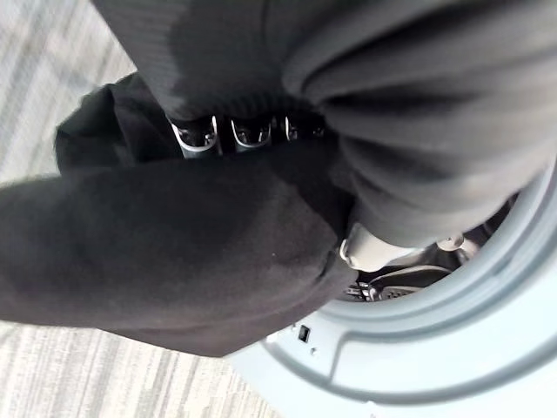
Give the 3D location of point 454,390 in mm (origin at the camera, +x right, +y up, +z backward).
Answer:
(113, -110, -181)

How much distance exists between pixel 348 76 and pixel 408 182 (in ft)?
0.089

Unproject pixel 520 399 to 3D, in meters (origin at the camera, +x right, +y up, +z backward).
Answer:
(0.139, -0.103, -0.159)

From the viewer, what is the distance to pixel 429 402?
0.189m

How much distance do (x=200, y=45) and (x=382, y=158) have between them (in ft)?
0.162

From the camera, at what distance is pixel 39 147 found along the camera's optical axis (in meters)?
0.429

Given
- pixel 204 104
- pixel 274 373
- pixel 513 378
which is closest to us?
pixel 204 104

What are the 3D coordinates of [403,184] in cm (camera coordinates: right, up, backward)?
(2.8, 1.0, -6.5)

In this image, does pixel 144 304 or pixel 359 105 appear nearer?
pixel 359 105

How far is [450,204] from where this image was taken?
6.5 centimetres

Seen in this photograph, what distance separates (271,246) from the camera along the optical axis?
9.6 centimetres

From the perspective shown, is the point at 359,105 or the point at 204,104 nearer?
the point at 359,105

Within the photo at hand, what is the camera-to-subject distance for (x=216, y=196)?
97 millimetres

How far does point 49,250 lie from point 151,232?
0.118 ft

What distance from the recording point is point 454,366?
184 millimetres

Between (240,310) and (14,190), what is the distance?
95 mm

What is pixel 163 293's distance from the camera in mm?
98

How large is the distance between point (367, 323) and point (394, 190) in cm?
18.9

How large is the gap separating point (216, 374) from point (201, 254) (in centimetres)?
81.2

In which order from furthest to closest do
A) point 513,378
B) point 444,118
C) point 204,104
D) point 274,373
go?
point 274,373, point 513,378, point 204,104, point 444,118

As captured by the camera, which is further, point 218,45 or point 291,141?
point 291,141

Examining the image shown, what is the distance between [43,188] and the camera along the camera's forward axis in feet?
0.327

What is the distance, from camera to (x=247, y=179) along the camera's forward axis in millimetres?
98
